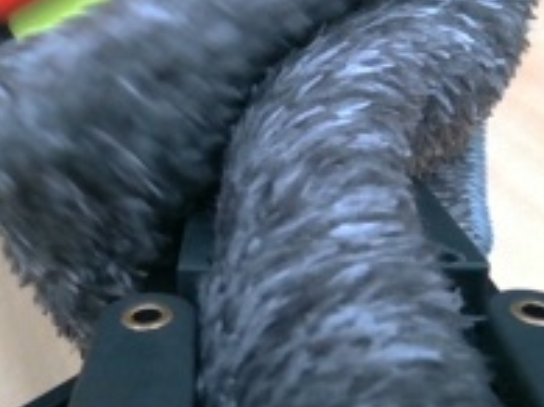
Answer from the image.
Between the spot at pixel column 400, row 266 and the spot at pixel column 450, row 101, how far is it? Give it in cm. 3.7cm
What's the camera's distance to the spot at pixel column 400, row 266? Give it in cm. 7.1cm
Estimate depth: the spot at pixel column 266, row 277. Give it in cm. 7.3cm
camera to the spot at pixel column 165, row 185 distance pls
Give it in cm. 9.2cm
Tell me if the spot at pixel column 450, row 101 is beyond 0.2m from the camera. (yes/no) No
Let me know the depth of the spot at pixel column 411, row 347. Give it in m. 0.064m
